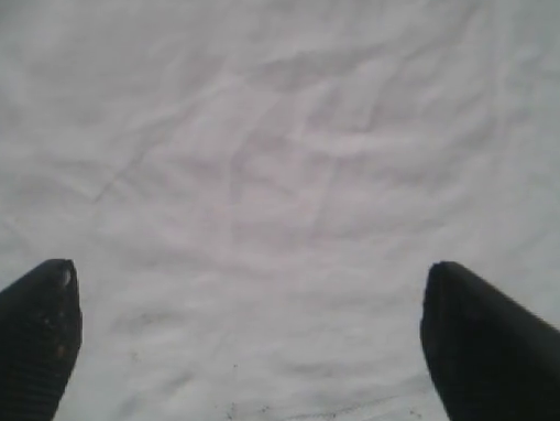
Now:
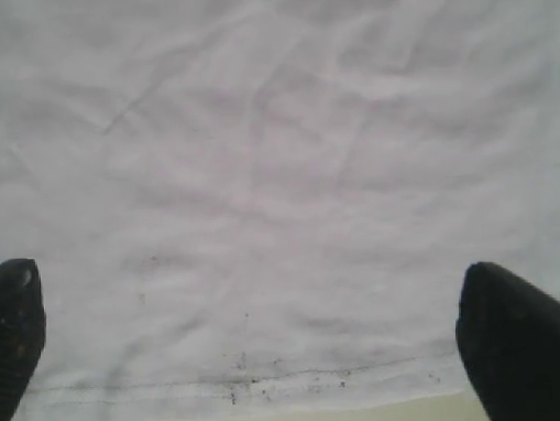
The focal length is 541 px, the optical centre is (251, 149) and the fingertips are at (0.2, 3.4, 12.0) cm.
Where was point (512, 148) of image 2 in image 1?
[467, 194]
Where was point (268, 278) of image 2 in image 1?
[253, 328]
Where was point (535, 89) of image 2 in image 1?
[483, 140]
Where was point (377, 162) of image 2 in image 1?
[347, 213]
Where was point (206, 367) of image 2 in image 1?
[198, 419]
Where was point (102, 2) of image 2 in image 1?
[90, 84]
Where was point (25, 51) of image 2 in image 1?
[19, 131]
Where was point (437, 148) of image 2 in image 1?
[399, 197]
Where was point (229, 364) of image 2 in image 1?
[220, 415]
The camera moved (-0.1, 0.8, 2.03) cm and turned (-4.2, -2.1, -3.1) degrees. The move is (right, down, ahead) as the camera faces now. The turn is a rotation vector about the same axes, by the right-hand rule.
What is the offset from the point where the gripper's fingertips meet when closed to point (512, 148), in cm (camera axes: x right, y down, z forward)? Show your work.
Match in image 1: (467, 194)
Lens distortion: small
With the camera's turn undone = (467, 194) rotated by (4.2, 2.1, 3.1) degrees = (488, 167)
Shift in x = 488 - 512 = -24 px
Pixels from centre = 488 - 251 = 237 px
Depth = (focal length * move right - pixels from centre * move ahead) / shift = (541 * (-0.1) - 237 * 2.03) / (-24) = (-54.1 - 481.11) / (-24) = -535.21 / (-24) = 22.3 cm
Right of the camera: about 10.6 cm
Down from the camera: about -0.1 cm
Offset = (right, down, depth) - fingertips = (10.6, -0.1, 22.3) - (0.2, 3.4, 12.0) = (10.4, -3.5, 10.3) cm
Between the fingers? no
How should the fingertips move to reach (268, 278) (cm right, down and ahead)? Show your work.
Match in image 1: (253, 328)
Lens distortion: small
With the camera's turn undone = (253, 328) rotated by (4.2, 2.1, 3.1) degrees = (264, 285)
Shift in y = 285 - 278 = 7 px, too small to triangulate
Estimated depth: about 23.5 cm
Right of the camera = (x - centre x) * depth / focal length = (268 - 251) * 23.5 / 541 = 0.7 cm
Down from the camera = (y - centre y) * depth / focal length = (278 - 149) * 23.5 / 541 = 5.6 cm
Offset = (right, down, depth) - fingertips = (0.7, 5.6, 23.5) - (0.2, 3.4, 12.0) = (0.5, 2.2, 11.5) cm
Between the fingers? no
